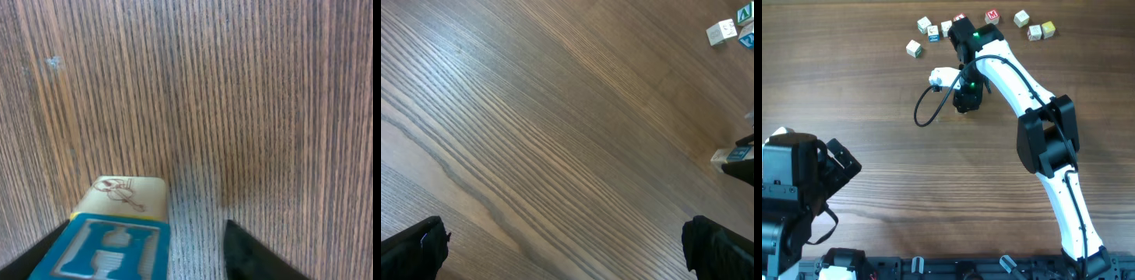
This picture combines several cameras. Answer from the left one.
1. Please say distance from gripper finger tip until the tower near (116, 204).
The gap is 0.8in.
